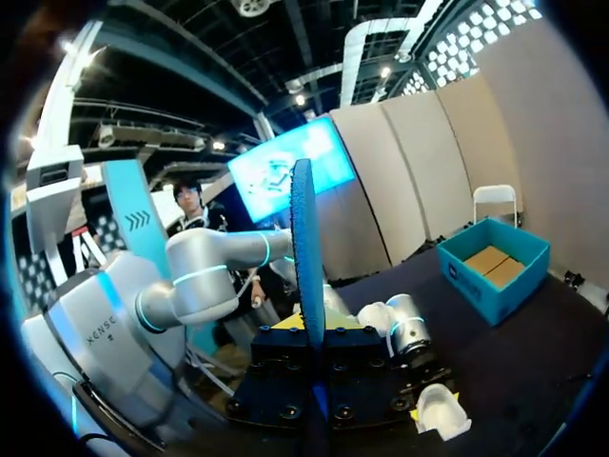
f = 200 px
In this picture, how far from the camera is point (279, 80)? roughly 3.85 m
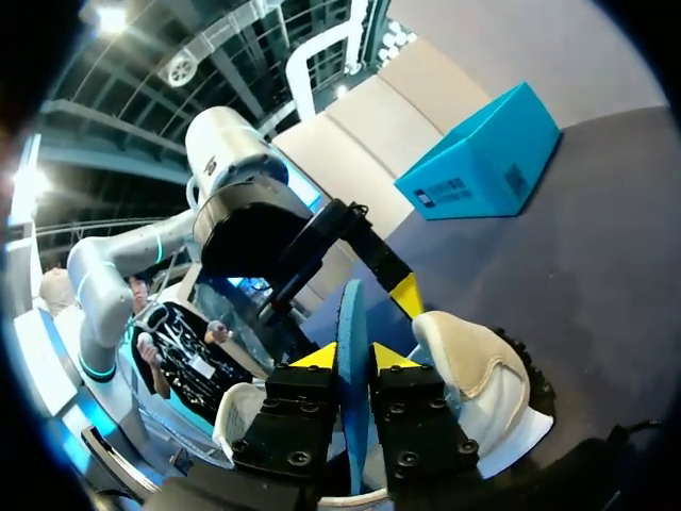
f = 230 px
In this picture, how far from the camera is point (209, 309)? roughly 2.08 m
